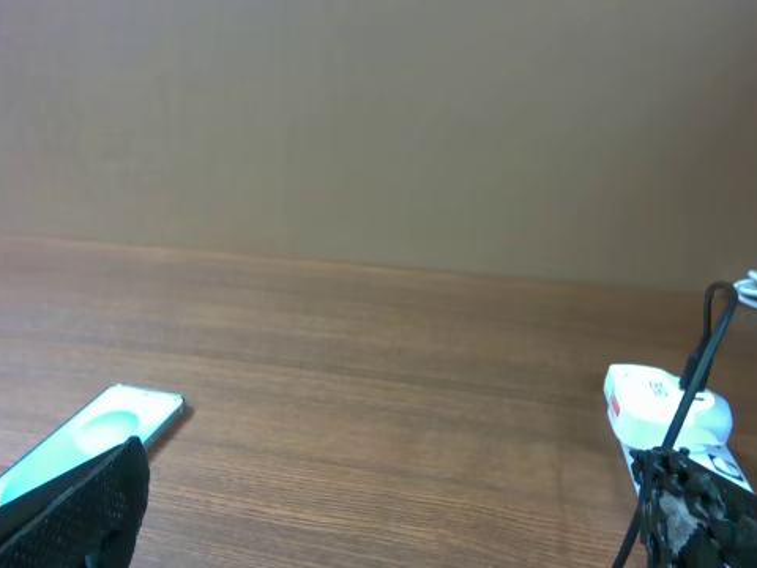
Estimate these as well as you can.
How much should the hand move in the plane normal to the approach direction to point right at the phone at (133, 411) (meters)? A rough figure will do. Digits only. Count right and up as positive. (-0.19, -0.17)
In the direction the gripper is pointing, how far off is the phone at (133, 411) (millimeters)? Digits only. 226
